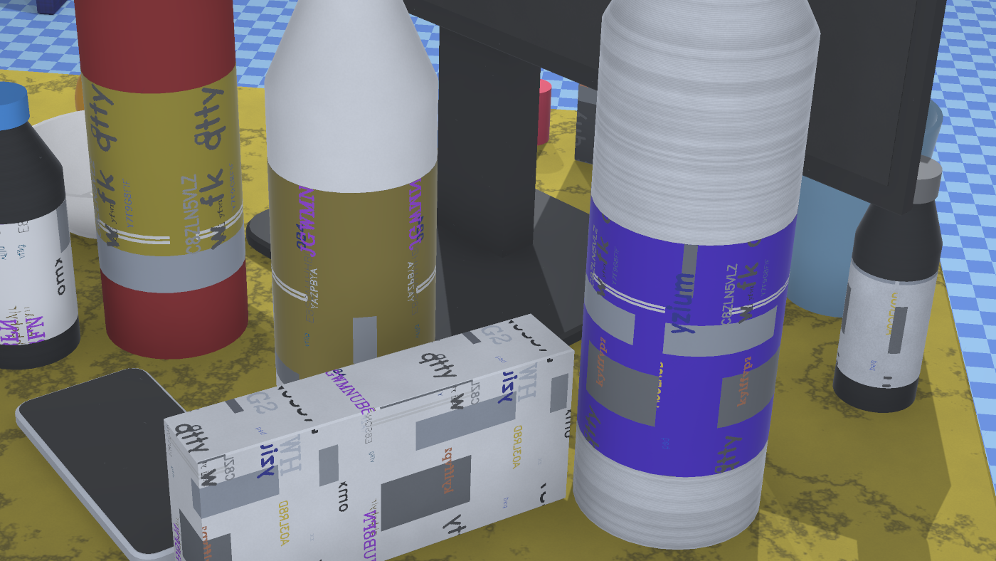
does the bottle at (x=890, y=300) sit closer to the lens than the box at (x=376, y=452) does
Reply YES or NO. -> NO
does the surface at (x=798, y=90) sit closer to the lens than the phone at (x=112, y=455) does
Reply YES or NO. -> YES
does the surface at (x=397, y=85) sit closer to the lens than the surface at (x=62, y=32) does
Reply YES or NO. -> YES
does the surface at (x=455, y=149) sit closer to the lens than the surface at (x=274, y=554) does
Reply YES or NO. -> NO
does the surface at (x=445, y=226) sit closer to the lens than the surface at (x=652, y=106) does
Reply YES or NO. -> NO
